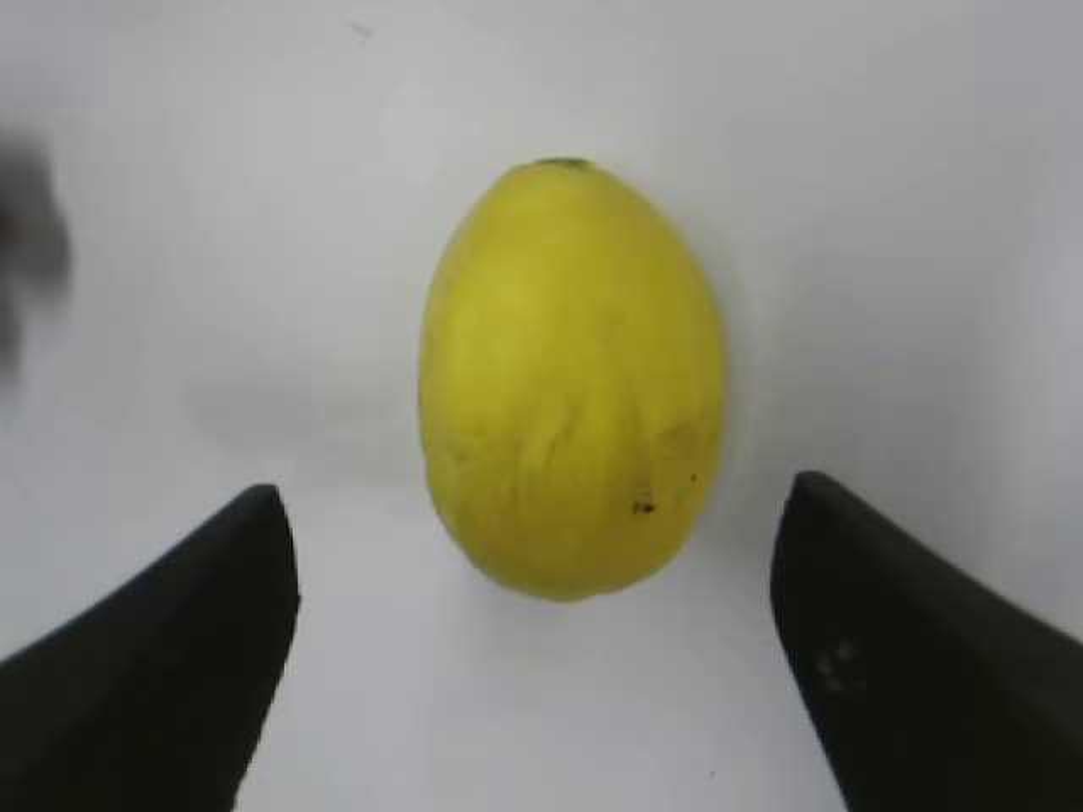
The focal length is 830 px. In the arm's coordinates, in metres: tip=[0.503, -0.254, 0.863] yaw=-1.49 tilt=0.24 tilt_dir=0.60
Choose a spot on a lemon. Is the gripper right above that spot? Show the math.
Lemon: pixel (571, 381)
Going straight down, the gripper lands at: (540, 536)
Error right in the image ~ 0.004 m
Error up in the image ~ 0.025 m
Image right, in the arm's axes = (cos(yaw), sin(yaw)) = (cos(-1.49), sin(-1.49)) = (0.081, -0.997)
Image up, in the arm's axes = (-sin(yaw), cos(yaw)) = (0.997, 0.081)
Move = error right * image right + error up * image up = 0.004 * (0.081, -0.997) + 0.025 * (0.997, 0.081) = (0.025, -0.002) m
New position = tip + move = (0.503, -0.254) + (0.025, -0.002) = (0.528, -0.256) m
Distance to move = sqrt(0.025**2 + (-0.002)**2) = 0.025 m
Lined up (within 0.02 m)? 0.025 >= 0.02, so no
